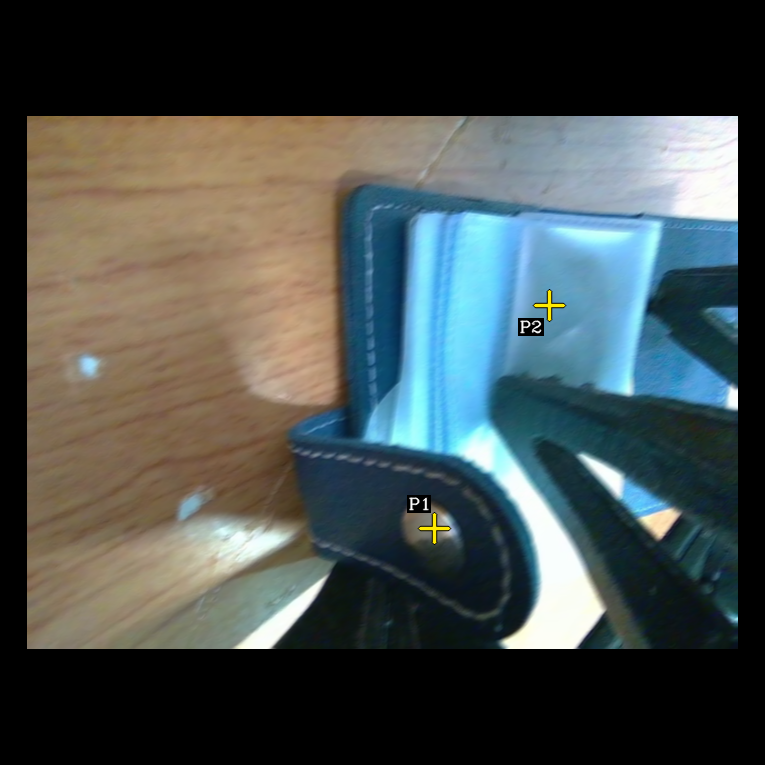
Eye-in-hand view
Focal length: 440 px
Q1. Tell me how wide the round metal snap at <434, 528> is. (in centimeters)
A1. 1.0 centimeters or so.

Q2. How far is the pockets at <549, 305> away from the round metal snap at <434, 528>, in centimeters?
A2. It comes to 6.3 centimeters.

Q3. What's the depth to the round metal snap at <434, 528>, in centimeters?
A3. That's 5.7 centimeters.

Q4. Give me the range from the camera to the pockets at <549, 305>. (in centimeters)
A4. The pockets at <549, 305> sits about 9.7 centimeters away.

